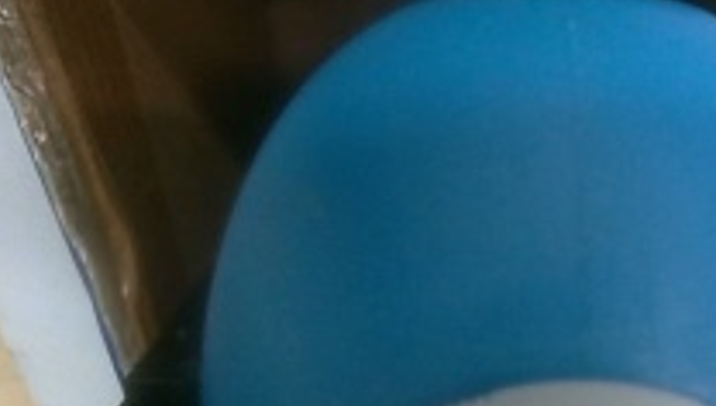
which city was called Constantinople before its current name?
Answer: Istanbul was formerly known as Constantinople.
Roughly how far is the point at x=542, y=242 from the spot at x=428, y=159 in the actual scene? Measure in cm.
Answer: Just about 1.4 cm.
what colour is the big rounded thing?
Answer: Blue
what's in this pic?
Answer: A blurry close-up of a smooth, rounded object in front of a dark brown background, with a pale strip along the left side.
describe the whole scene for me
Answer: A smooth object with a curved outline fills most of the frame, with a pale rounded patch at the bottom edge. Behind it on the left is a dark brown area with a shiny, slanted edge, and beyond that a pale surface. The image is soft and blurry, so it's hard to say exactly what the items are.
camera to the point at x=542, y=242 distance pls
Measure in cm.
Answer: Looks like 7.4 cm.
